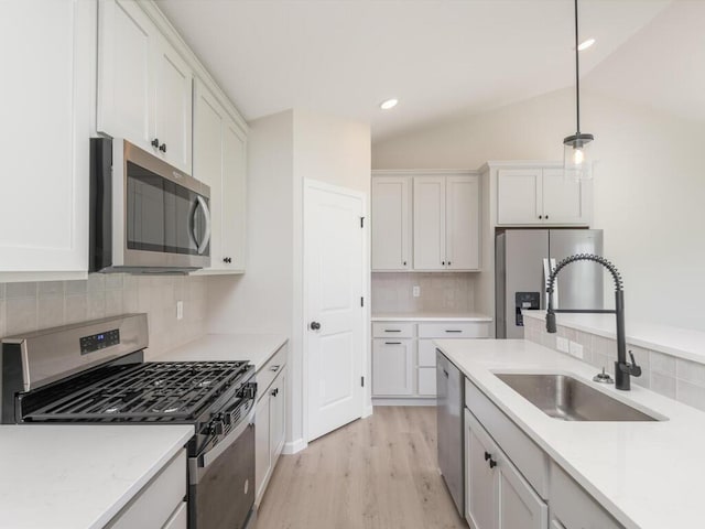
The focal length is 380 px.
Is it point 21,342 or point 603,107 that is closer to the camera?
point 21,342

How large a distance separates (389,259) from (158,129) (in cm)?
283

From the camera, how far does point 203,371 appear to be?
173cm

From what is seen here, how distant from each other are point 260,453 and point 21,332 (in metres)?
1.27

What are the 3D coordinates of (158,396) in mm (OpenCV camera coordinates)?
(-701, 475, 1362)

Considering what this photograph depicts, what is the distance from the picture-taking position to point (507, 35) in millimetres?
2707

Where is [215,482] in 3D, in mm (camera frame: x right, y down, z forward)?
(-483, 767, 1332)

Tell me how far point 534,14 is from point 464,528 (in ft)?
10.4

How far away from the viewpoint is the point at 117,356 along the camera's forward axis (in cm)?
166

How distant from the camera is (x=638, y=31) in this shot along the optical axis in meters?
3.24

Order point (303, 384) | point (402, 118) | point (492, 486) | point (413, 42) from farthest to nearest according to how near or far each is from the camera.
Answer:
1. point (402, 118)
2. point (303, 384)
3. point (413, 42)
4. point (492, 486)

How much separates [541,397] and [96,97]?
6.94 ft

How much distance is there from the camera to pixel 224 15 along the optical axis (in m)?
1.82

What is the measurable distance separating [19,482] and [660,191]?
18.2 ft

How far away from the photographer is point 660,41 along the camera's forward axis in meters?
3.24

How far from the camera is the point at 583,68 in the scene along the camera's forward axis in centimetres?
399

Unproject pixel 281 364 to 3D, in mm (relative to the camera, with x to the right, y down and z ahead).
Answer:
(-489, 686, 2600)

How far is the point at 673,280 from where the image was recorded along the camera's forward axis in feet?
13.7

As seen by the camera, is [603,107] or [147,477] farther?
[603,107]

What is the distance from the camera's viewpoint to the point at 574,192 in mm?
3779

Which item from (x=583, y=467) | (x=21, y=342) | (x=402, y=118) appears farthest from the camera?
(x=402, y=118)

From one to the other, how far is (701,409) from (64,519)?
176 centimetres

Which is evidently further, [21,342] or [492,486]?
[492,486]
